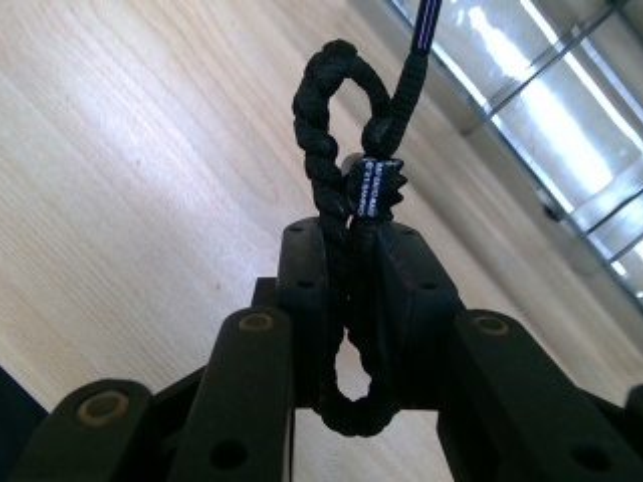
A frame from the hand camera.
What's the distance from my viewpoint to pixel [426, 302] in centimetres? Digits only.
Answer:
7
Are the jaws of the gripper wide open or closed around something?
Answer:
The jaws are closed around the black cord.
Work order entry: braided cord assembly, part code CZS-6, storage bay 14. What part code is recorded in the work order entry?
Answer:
CZS-6
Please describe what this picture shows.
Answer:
The picture shows a black gripper above a light wood-grain surface, with a black braided cord between its jaws and a transparent object in the upper right corner.
The small black toggle at pixel [376, 187] vs pixel [623, 340], which is nearer the lens?
Answer:
small black toggle at pixel [376, 187]
